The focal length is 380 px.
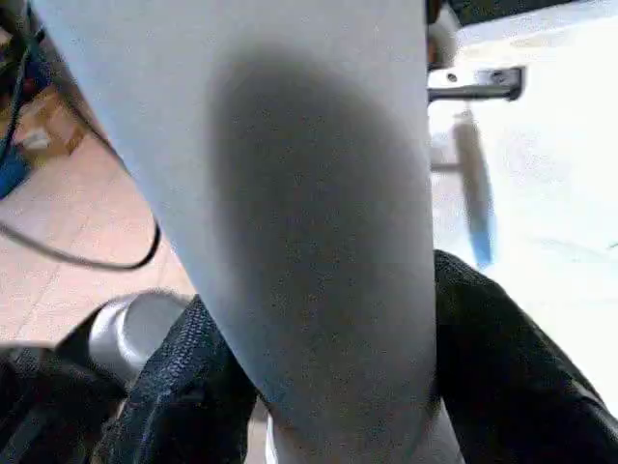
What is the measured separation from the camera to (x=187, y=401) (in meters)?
0.06

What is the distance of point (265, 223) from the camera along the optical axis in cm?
5.4

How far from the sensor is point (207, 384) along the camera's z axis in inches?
2.62

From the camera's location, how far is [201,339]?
0.07 metres

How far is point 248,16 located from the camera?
0.04m

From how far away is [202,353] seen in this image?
7.0 centimetres

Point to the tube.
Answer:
(290, 192)

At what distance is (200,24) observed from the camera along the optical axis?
42 millimetres

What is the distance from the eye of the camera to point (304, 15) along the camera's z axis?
0.141 feet
